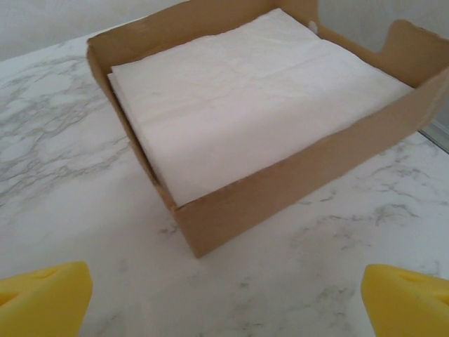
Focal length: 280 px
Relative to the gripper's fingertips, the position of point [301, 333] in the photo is lower.
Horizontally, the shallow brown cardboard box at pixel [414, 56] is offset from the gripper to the right.
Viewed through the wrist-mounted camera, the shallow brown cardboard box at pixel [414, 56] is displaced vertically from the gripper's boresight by 0.064 m up.
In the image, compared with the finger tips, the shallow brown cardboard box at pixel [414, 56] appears higher.
